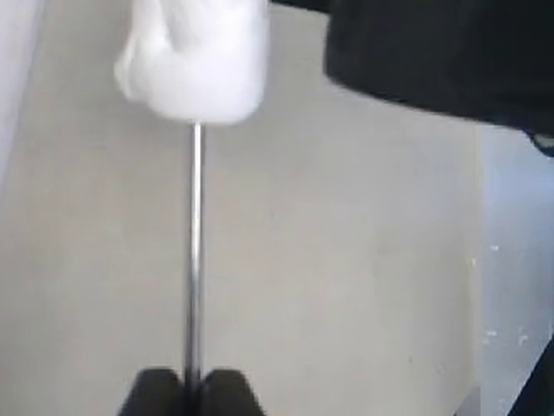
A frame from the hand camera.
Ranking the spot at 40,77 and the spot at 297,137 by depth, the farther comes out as the spot at 297,137.
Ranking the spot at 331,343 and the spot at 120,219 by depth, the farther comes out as the spot at 331,343.
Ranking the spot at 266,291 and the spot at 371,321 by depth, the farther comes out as the spot at 371,321.
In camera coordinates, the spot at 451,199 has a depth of 76.5 cm.
